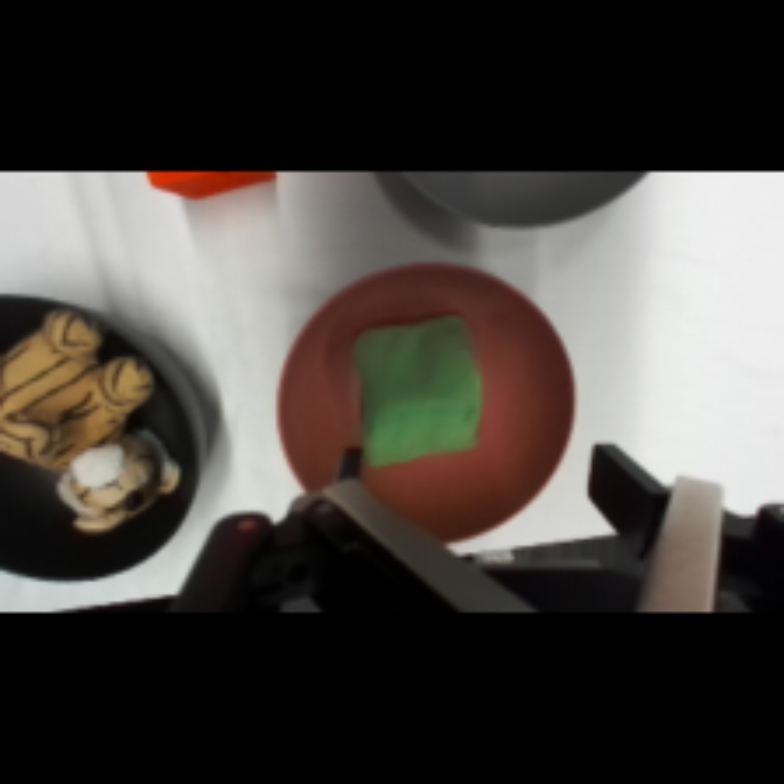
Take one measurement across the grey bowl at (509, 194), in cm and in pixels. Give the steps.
True span: about 9.7 cm
Edge pixels: (428, 199), (617, 199)
Span in pixels = 617 - 428 = 189 px
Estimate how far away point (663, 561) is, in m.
0.082
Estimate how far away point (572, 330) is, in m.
0.299
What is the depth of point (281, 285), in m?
0.282
